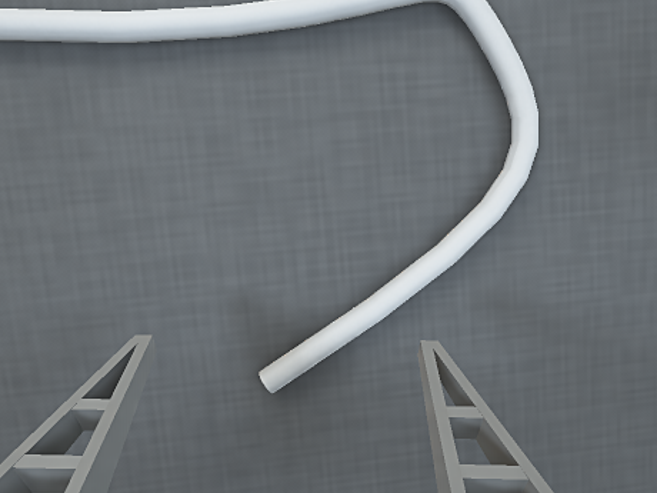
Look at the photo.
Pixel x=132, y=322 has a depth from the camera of 125mm.
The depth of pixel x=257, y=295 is 127mm.
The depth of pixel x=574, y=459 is 142mm.
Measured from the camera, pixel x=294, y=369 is 123mm away.
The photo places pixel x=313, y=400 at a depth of 132mm.
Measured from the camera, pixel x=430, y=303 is 133mm away.
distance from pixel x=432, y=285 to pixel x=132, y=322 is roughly 82mm
